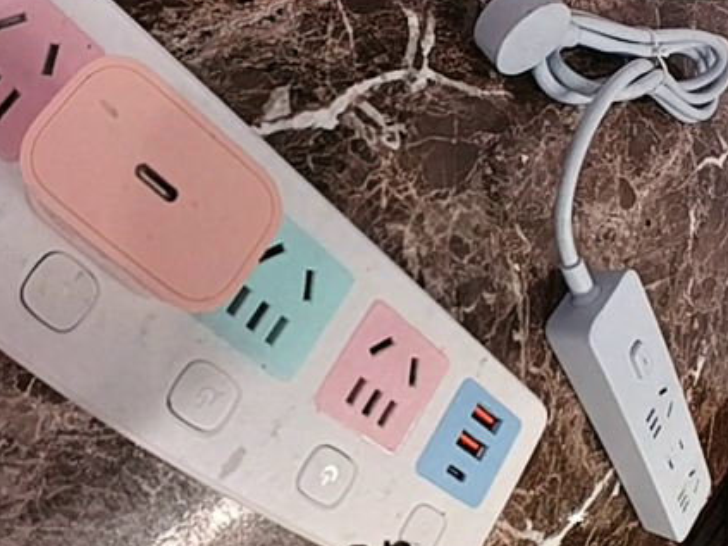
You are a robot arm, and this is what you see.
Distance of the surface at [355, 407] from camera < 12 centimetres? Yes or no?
No.

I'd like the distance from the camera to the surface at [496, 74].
22.6 centimetres.

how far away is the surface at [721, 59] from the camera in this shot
28.1 centimetres.

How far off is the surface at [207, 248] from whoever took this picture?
9.2 centimetres.

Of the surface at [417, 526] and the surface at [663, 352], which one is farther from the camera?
The surface at [663, 352].

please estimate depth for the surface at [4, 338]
11.0 centimetres.

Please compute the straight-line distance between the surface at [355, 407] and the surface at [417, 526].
4.7 centimetres.

